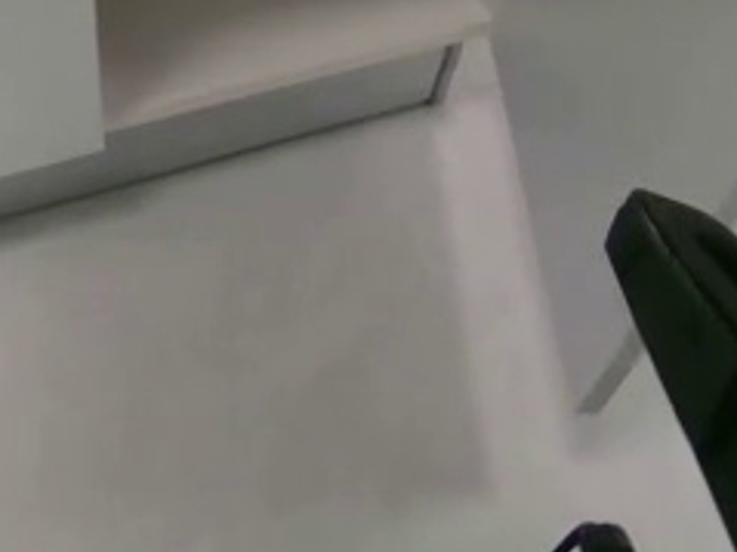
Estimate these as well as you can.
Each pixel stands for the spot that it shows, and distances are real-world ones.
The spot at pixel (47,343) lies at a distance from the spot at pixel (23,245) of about 112 mm.
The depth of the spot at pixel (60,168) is 860 mm.
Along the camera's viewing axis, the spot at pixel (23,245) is 857 mm out.
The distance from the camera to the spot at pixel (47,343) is 797 mm.
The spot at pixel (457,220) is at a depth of 950 mm.
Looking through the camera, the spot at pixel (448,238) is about 935 mm away.
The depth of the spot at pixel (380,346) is 848 mm.
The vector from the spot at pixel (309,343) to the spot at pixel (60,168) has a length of 269 mm.
